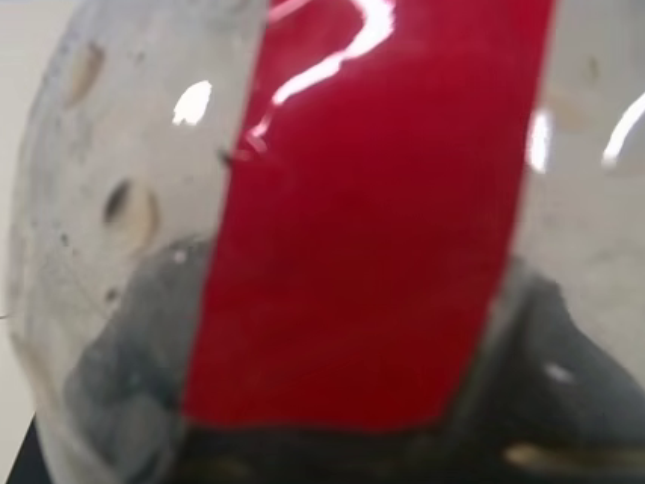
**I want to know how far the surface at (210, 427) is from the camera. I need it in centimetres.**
The camera is 7.4 centimetres from the surface at (210, 427).

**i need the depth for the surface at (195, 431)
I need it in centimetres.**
The depth is 7.4 centimetres.

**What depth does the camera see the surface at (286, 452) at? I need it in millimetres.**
It's about 66 millimetres away.

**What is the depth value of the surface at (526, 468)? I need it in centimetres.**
7.3 centimetres from the camera.

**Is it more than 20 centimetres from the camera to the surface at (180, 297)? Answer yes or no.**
No.

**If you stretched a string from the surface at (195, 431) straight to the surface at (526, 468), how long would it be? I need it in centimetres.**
roughly 3.9 centimetres

